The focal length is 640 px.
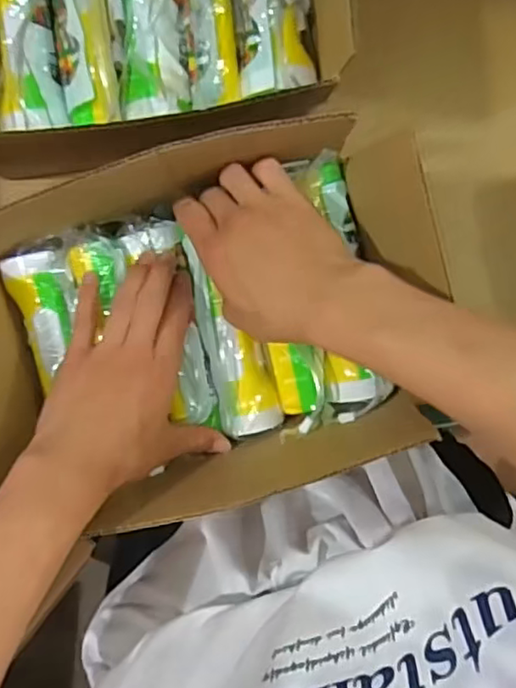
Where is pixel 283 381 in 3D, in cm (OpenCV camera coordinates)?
(1.8, 2.8, 47.9)

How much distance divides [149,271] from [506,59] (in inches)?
13.88

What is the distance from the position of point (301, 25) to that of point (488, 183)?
0.21 meters

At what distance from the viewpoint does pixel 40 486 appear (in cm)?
35.3

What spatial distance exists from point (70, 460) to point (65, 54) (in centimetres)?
27.5

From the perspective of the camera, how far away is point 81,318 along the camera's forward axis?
0.44m

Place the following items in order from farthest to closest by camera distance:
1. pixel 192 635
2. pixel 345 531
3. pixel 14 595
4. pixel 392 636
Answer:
pixel 345 531 > pixel 192 635 > pixel 14 595 > pixel 392 636

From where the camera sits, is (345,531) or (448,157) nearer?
(345,531)

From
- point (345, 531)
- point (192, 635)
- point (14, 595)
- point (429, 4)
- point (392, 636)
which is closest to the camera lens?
point (392, 636)

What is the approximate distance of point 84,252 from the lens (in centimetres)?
45.1

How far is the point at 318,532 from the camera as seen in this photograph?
0.41 metres

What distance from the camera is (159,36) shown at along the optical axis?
1.445 feet

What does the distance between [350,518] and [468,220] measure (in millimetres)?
290

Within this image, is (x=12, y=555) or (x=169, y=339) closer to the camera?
(x=12, y=555)

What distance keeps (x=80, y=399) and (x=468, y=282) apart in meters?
0.35

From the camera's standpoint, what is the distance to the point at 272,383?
1.572ft

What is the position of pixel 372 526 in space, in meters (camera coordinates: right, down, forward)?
(0.071, 0.114, 0.401)

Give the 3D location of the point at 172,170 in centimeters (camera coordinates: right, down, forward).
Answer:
(-5.6, -11.3, 41.7)

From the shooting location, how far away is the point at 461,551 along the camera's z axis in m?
0.27

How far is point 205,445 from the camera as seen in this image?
0.45m

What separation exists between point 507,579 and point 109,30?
0.42m

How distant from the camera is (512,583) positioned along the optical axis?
0.25 meters

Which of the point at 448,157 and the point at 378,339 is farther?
the point at 448,157
